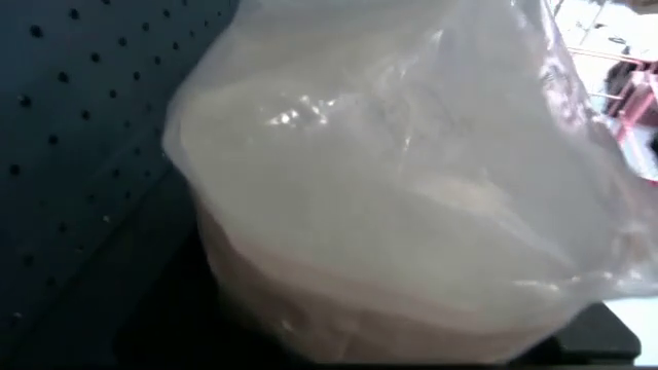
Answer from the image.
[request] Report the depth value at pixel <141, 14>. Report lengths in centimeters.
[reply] About 24.8 cm.
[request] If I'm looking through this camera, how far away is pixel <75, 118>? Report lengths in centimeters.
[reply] The camera is 21.0 cm from pixel <75, 118>.
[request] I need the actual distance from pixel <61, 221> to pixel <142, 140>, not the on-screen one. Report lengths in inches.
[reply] They're about 3.3 in apart.
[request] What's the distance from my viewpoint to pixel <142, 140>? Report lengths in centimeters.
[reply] The depth is 26.8 cm.
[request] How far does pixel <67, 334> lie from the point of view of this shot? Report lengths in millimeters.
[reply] Around 208 mm.
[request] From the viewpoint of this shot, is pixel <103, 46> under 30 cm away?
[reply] yep
